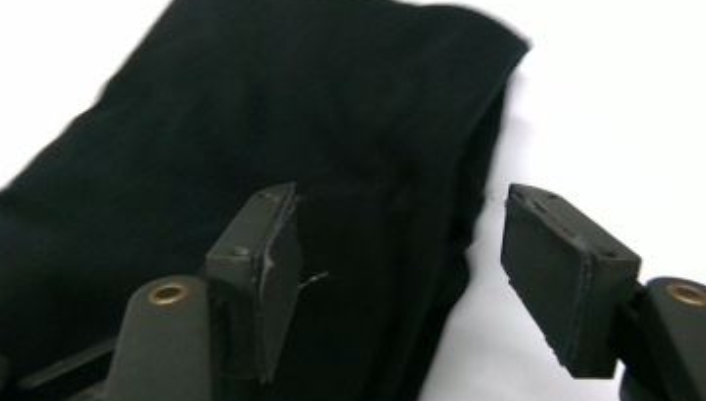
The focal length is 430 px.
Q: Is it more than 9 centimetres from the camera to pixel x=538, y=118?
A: yes
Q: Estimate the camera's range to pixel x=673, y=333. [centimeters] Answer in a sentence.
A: Measured from the camera, pixel x=673, y=333 is 5.5 centimetres away.
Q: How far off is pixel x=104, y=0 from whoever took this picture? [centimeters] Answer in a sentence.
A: From where the picture was taken, pixel x=104, y=0 is about 26.0 centimetres away.
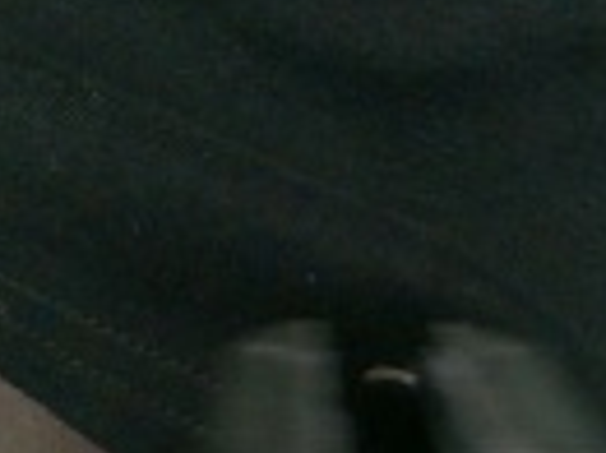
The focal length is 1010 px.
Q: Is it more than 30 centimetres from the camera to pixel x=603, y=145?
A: no
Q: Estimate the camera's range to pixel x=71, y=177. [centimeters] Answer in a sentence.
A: Measured from the camera, pixel x=71, y=177 is 14.8 centimetres away.
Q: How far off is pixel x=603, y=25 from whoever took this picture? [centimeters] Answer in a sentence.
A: From where the picture was taken, pixel x=603, y=25 is about 15.7 centimetres away.
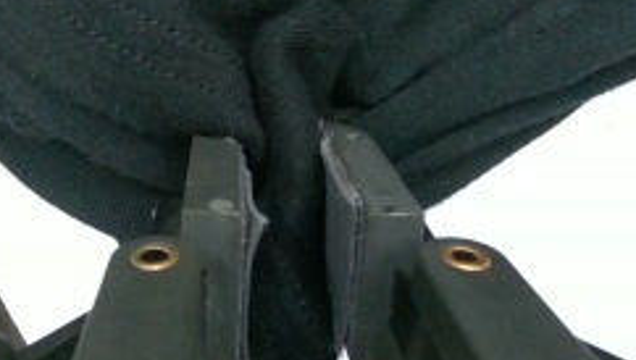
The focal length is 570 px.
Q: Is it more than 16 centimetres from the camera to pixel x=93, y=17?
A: no
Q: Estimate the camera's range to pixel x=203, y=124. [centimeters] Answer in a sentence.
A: Measured from the camera, pixel x=203, y=124 is 10.3 centimetres away.
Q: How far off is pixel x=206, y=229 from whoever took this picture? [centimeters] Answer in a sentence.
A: From where the picture was taken, pixel x=206, y=229 is about 7.5 centimetres away.
